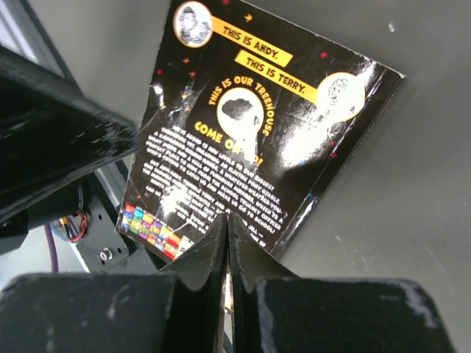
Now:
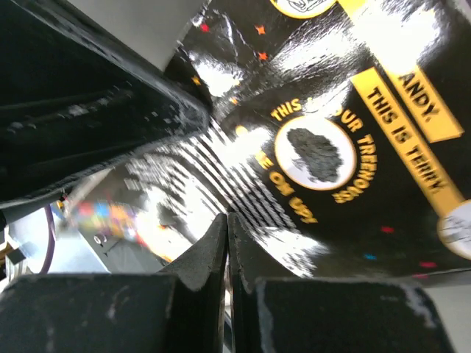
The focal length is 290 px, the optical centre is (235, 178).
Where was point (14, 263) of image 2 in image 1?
out of view
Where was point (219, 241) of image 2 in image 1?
on the gripper
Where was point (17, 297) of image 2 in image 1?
on the gripper
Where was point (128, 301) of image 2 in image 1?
on the gripper
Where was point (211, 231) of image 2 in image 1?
on the gripper
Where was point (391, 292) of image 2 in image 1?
on the gripper
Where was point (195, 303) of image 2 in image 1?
on the gripper
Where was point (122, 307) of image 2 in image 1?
on the gripper
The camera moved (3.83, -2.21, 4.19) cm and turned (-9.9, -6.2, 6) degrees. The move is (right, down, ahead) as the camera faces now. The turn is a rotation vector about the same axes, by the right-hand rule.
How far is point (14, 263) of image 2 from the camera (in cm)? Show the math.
Same point in image 1: out of view, so can't triangulate
Estimated depth ≈ 61.0 cm
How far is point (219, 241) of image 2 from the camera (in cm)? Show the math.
Same point in image 1: it moves with the camera, so can't triangulate
Estimated depth ≈ 10.2 cm
